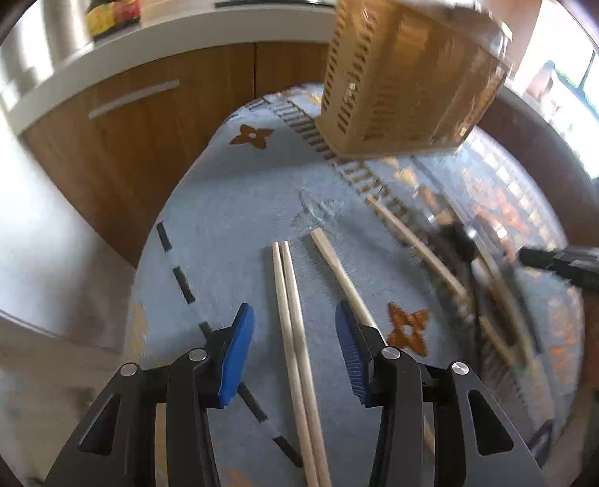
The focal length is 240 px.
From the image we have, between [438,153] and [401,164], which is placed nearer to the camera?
[401,164]

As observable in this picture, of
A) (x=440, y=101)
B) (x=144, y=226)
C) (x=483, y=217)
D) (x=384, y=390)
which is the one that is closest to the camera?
(x=384, y=390)

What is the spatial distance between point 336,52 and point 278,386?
0.771 feet

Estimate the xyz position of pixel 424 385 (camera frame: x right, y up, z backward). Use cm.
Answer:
(4.3, -4.8, -6.3)

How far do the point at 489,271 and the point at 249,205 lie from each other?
0.698ft

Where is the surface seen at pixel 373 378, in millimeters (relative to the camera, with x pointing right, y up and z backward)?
(25, -44, -67)

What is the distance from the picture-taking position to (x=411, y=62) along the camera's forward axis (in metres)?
0.117

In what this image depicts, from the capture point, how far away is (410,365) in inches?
2.63

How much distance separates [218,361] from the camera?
7.4 cm

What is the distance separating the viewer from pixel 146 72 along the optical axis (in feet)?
0.649

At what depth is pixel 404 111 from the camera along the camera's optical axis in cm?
16.2

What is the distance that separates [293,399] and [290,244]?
0.096 metres

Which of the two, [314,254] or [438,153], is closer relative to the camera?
[314,254]

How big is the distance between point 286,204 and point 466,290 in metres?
0.156

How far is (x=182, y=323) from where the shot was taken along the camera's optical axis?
0.125m

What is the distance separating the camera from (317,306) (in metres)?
0.139

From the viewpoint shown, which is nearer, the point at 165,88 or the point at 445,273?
the point at 445,273

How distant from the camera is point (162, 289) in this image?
13.2cm

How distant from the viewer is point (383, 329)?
0.136 meters

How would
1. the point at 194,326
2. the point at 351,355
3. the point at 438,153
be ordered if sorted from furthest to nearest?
the point at 438,153
the point at 194,326
the point at 351,355

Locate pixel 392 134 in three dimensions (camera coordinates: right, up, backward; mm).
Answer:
(82, 96, -185)

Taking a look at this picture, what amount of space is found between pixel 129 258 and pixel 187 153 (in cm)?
38.0

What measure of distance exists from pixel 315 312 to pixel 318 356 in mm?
26
